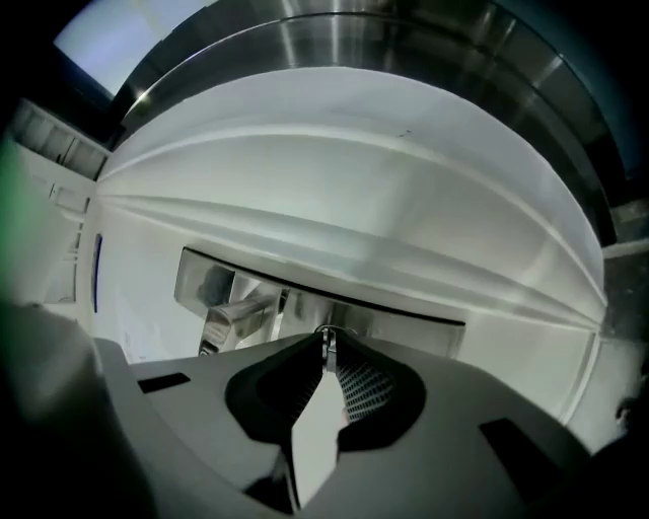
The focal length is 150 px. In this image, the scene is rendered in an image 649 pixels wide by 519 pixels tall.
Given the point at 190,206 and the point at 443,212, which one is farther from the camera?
the point at 190,206

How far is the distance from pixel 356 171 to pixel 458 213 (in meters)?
0.081

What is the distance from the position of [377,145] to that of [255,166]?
0.311ft

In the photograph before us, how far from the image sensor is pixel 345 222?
103 millimetres

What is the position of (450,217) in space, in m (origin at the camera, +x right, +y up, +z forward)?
(0.089, 0.029, 0.090)

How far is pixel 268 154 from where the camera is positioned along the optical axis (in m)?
0.102

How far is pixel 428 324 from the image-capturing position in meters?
0.115

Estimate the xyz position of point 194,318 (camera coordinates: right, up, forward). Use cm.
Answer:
(-15.8, -7.3, 14.1)

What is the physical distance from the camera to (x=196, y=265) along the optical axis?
0.142 metres

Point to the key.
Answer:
[326, 343]

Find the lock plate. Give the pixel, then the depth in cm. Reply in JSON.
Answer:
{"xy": [303, 299], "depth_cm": 12.3}

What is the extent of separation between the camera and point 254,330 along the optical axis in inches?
4.50

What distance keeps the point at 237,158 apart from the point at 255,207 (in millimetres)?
49

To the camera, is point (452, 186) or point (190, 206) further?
point (190, 206)

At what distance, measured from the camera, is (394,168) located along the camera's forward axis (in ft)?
0.300

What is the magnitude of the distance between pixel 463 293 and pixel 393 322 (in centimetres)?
6.2

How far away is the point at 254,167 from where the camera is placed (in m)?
0.106

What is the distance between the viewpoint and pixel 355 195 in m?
0.098
